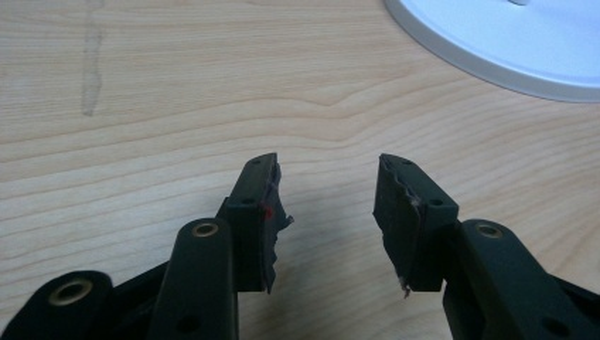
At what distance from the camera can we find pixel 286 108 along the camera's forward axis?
0.166 meters

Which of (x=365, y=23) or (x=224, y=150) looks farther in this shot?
(x=365, y=23)

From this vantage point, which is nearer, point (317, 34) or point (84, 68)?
point (84, 68)

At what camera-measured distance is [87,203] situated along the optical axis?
12.5cm

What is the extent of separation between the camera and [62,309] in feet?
0.172

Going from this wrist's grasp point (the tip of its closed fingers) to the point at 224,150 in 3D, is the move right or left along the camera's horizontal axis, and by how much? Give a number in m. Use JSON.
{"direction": "left", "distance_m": 0.046}

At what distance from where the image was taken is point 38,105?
0.151 metres

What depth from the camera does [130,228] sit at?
121 millimetres

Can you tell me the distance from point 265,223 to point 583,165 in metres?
0.182

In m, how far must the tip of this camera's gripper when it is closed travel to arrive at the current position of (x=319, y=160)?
0.037

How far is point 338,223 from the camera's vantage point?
0.131 metres

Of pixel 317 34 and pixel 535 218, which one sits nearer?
pixel 535 218

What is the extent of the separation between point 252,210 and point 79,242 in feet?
0.283

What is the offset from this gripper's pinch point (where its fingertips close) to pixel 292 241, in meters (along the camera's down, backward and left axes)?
(0.027, -0.013, 0.013)

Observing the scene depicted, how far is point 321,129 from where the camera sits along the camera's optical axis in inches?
6.28

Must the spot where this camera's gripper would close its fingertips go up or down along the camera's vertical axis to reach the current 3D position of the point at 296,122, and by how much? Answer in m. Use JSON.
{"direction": "up", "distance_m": 0.027}

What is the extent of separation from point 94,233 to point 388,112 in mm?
151

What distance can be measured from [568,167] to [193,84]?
0.206 m

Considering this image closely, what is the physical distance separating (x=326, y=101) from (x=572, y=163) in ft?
0.446

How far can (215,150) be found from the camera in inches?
5.75

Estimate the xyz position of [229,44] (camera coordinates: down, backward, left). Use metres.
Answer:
(-0.079, -0.192, 0.044)

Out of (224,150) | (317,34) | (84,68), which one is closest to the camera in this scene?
(224,150)

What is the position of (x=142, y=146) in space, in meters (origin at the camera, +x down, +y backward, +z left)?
(-0.011, -0.143, 0.074)

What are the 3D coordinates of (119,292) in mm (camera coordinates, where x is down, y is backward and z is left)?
(25, -62, 37)

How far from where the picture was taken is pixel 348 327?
0.109m

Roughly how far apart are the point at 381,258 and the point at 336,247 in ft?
0.062

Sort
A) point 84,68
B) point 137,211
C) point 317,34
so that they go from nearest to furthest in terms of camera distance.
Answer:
1. point 137,211
2. point 84,68
3. point 317,34
